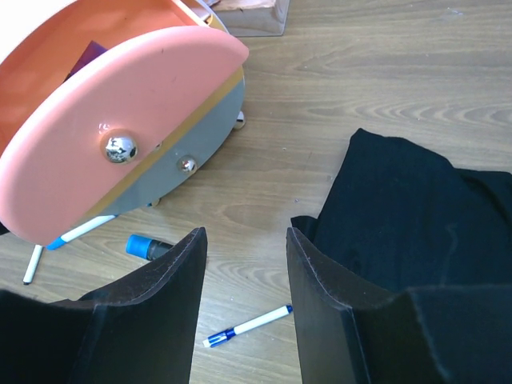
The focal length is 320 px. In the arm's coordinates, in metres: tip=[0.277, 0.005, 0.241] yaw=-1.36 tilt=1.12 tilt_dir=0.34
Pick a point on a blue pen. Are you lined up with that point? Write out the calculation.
Blue pen: pixel (222, 336)
Spot straight below the gripper: (303, 254)
Gap right in the image ≈ -0.095 m
Gap up in the image ≈ -0.092 m
Image right, in the arm's axes = (cos(yaw), sin(yaw)) = (cos(-1.36), sin(-1.36)) = (0.209, -0.978)
Image up, in the arm's axes = (-sin(yaw), cos(yaw)) = (0.978, 0.209)
Move = gap right * image right + gap up * image up = -0.095 * (0.209, -0.978) + (-0.092) * (0.978, 0.209) = (-0.110, 0.074) m
Goal = tip + move = (0.277, 0.005) + (-0.110, 0.074) = (0.167, 0.079) m
Distance to move = sqrt((-0.110)^2 + 0.074^2) = 0.133 m
Lined up (within 0.02 m)? 0.133 >= 0.02, so no
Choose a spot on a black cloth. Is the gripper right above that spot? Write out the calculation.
Black cloth: pixel (406, 219)
Spot straight below the gripper: (303, 254)
Gap right in the image ≈ 0.110 m
Gap up in the image ≈ 0.031 m
Image right, in the arm's axes = (cos(yaw), sin(yaw)) = (cos(-1.36), sin(-1.36)) = (0.209, -0.978)
Image up, in the arm's axes = (-sin(yaw), cos(yaw)) = (0.978, 0.209)
Move = gap right * image right + gap up * image up = 0.110 * (0.209, -0.978) + 0.031 * (0.978, 0.209) = (0.053, -0.101) m
Goal = tip + move = (0.277, 0.005) + (0.053, -0.101) = (0.330, -0.096) m
Distance to move = sqrt(0.053^2 + (-0.101)^2) = 0.114 m
Lined up (within 0.02 m)? 0.114 >= 0.02, so no
